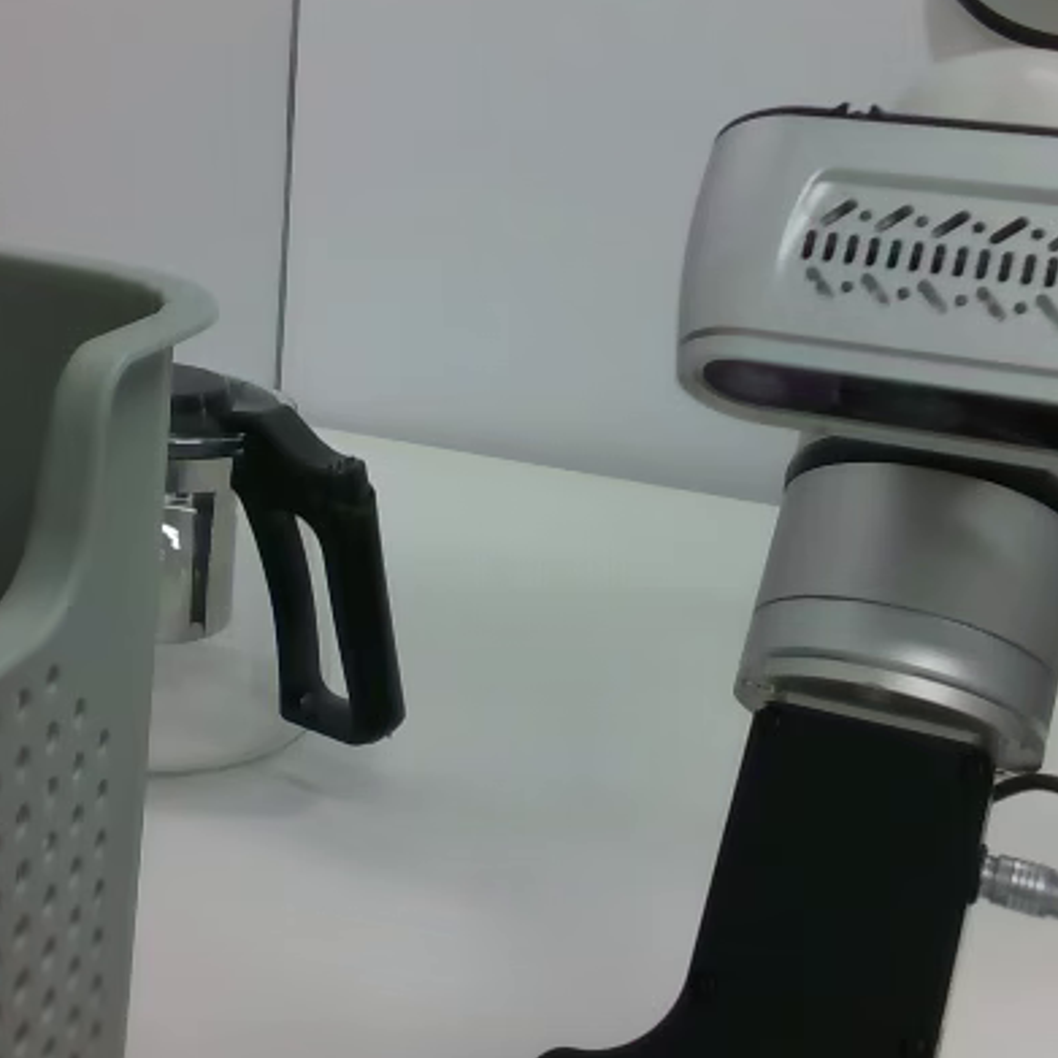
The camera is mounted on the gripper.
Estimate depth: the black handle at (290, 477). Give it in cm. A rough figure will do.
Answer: Around 50 cm.
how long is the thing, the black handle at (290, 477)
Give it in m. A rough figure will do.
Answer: Around 0.11 m.
